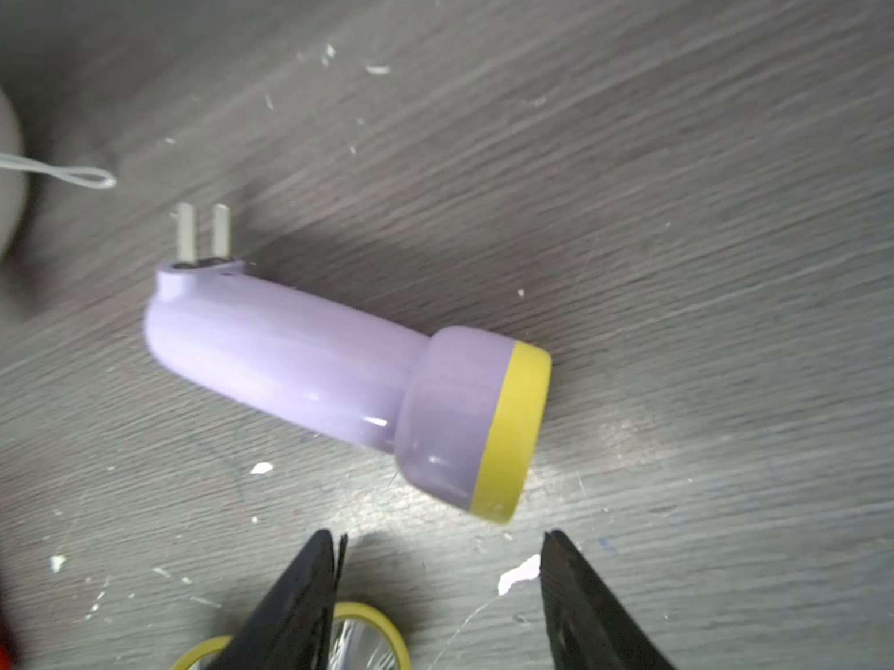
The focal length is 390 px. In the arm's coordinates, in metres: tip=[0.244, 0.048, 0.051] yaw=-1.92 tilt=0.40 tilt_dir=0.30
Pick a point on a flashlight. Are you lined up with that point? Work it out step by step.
Flashlight: at (333, 379)
Spot straight below the gripper: (479, 463)
Offset right in the picture ≈ -0.034 m
Offset up in the picture ≈ 0.035 m
Picture right, in the arm's axes = (cos(yaw), sin(yaw)) = (cos(-1.92), sin(-1.92)) = (-0.342, -0.940)
Picture up, in the arm's axes = (-sin(yaw), cos(yaw)) = (0.940, -0.342)
Move = offset right × picture right + offset up × picture up = -0.034 × (-0.342, -0.940) + 0.035 × (0.940, -0.342) = (0.045, 0.020) m
New position = tip + move = (0.244, 0.048) + (0.045, 0.020) = (0.289, 0.068) m
Distance to move = √(0.045² + 0.020²) = 0.049 m
Lined up (within 0.02 m)? 0.049 ≥ 0.02, so no
